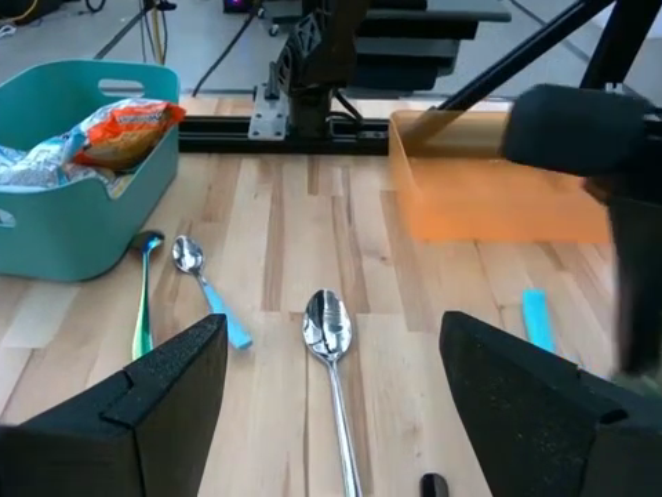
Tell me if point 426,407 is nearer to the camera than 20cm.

No.

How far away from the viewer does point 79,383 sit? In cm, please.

33.5

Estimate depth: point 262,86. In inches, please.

27.9

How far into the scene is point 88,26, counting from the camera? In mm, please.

3550

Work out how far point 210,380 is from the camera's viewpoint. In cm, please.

8.9

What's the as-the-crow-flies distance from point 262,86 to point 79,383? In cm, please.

53.1

